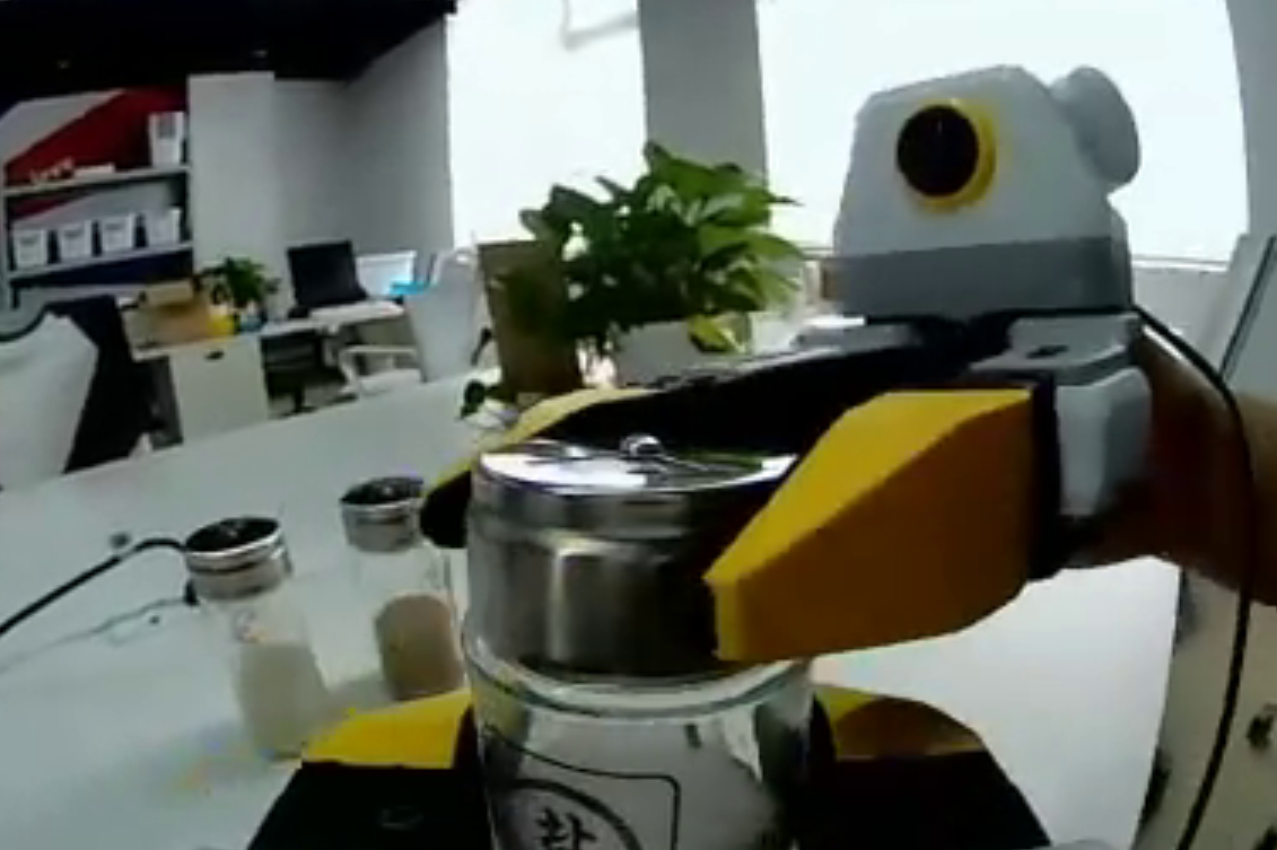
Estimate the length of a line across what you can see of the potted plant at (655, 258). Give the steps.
Physical size ≈ 36.4 cm
Endpoints: (517, 308), (769, 219)
Size in the image = sqrt((769 - 517)^2 + (308 - 219)^2) = 267 px
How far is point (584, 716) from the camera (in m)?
0.074
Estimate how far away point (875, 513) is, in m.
0.064
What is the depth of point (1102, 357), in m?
0.102
